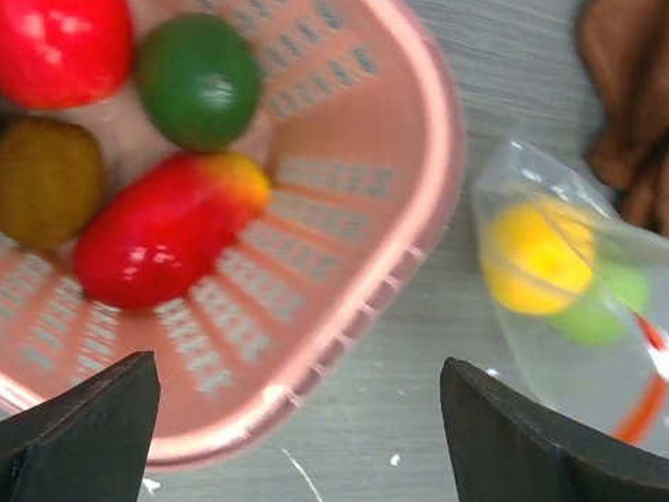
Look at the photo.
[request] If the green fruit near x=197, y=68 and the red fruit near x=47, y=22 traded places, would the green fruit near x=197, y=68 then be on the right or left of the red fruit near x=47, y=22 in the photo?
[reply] left
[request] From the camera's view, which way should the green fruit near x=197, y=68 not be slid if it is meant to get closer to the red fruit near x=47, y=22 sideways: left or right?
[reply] right
